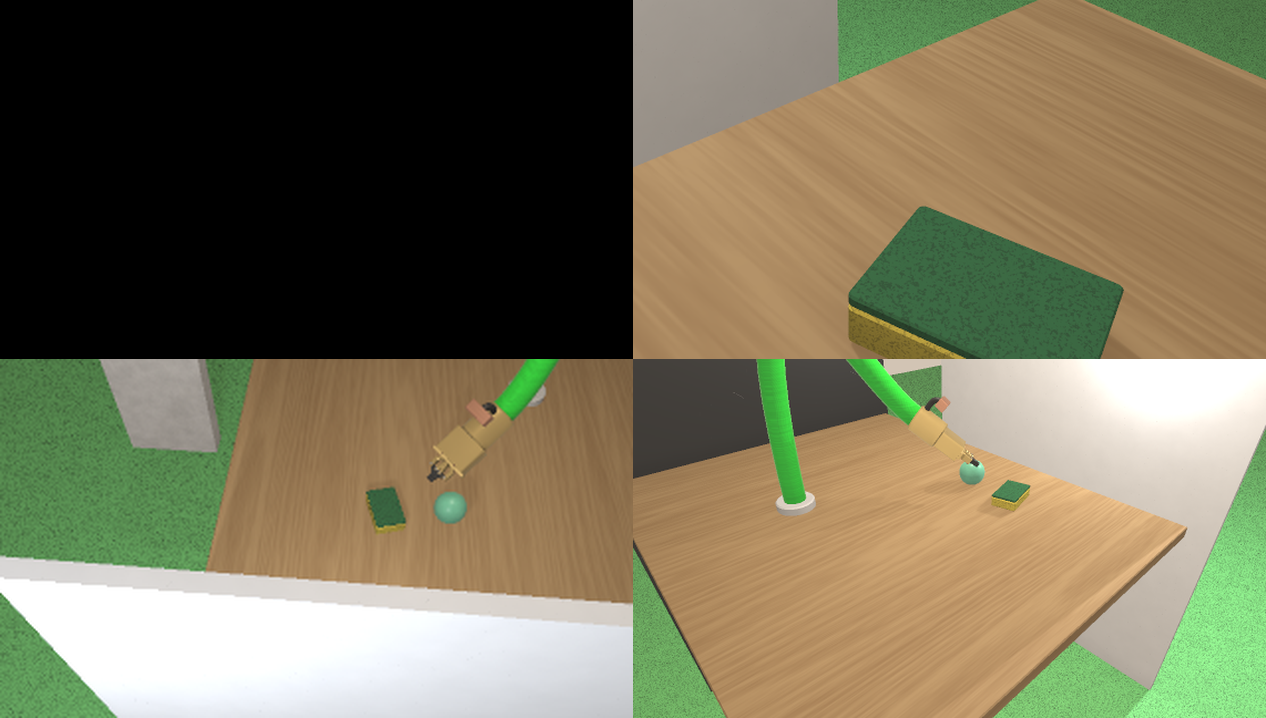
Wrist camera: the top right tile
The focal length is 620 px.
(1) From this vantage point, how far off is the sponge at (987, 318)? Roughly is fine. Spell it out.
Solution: Two hundred twenty-nine millimetres
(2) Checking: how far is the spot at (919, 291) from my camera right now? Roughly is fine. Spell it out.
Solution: Two hundred thirty-five millimetres
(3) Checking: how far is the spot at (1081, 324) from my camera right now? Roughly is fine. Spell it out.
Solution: Two hundred thirty-one millimetres
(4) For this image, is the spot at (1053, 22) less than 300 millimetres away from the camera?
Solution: No
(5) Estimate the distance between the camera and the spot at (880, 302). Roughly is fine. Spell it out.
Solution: Two hundred twenty-nine millimetres
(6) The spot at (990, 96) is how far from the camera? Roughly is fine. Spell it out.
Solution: Four hundred ten millimetres
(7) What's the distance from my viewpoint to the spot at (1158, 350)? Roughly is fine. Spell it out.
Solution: Two hundred sixty-two millimetres
